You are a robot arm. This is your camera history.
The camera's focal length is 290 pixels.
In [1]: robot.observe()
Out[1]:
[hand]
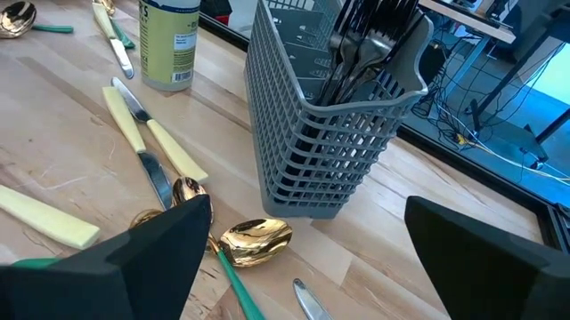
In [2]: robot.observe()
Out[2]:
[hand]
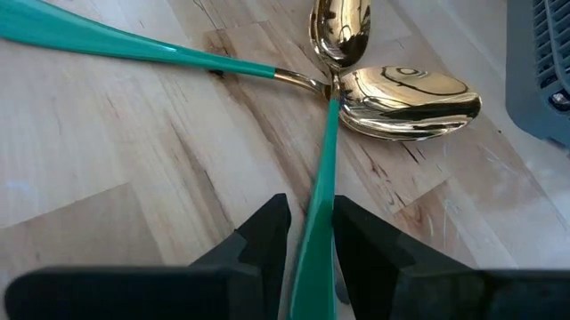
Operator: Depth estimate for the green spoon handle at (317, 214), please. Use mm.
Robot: approx. 109 millimetres
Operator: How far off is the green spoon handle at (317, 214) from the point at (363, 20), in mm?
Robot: approx. 103 millimetres
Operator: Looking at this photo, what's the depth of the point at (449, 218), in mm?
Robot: approx. 132 millimetres
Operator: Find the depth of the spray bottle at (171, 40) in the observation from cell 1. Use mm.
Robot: approx. 347 millimetres
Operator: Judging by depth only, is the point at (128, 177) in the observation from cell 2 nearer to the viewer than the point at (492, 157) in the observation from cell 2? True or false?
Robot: true
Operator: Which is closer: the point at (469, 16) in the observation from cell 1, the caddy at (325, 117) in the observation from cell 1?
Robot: the caddy at (325, 117) in the observation from cell 1
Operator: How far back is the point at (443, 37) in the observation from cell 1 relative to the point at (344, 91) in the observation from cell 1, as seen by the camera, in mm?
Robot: approx. 2025 millimetres
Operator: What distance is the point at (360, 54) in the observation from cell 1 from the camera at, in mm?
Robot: approx. 248 millimetres
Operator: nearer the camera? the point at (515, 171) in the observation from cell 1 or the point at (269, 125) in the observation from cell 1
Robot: the point at (269, 125) in the observation from cell 1
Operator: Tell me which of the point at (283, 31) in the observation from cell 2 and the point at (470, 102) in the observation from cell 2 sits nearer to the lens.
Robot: the point at (470, 102) in the observation from cell 2
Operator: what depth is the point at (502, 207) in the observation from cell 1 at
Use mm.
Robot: approx. 427 millimetres
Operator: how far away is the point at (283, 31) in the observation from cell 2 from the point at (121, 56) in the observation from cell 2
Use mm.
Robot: approx. 77 millimetres
